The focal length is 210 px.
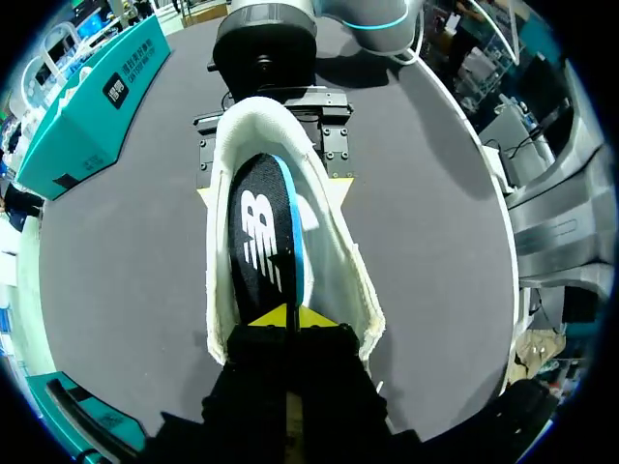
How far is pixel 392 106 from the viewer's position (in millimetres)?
246

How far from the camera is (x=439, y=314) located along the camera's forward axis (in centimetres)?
18.1

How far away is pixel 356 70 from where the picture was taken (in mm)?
265

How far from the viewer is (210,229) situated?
10.5cm

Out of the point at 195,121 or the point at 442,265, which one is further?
the point at 442,265

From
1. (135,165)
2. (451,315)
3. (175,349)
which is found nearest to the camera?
(175,349)

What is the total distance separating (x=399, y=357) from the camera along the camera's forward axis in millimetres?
169

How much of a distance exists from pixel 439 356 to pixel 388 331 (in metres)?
0.09

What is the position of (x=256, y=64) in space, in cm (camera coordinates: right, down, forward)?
(-3.0, -11.0, 9.9)

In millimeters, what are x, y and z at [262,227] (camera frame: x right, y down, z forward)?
(-23, -2, 114)

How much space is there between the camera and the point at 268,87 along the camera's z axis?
0.439 ft

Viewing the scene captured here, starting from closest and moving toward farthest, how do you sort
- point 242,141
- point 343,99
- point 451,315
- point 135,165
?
point 242,141 → point 343,99 → point 451,315 → point 135,165

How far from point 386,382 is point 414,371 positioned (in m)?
0.04

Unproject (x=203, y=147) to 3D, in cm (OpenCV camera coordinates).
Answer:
(-8.2, -6.9, 14.5)

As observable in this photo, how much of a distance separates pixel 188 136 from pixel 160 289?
0.19m

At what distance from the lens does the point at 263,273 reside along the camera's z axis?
0.11 m

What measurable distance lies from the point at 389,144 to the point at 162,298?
1.048 ft

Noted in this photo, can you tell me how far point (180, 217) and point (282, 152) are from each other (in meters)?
0.15

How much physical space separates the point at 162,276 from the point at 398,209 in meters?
0.27

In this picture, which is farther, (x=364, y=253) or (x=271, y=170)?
(x=364, y=253)

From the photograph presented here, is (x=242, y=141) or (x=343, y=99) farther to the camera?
(x=343, y=99)

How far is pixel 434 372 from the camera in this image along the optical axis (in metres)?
0.16

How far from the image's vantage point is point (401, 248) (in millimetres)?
196
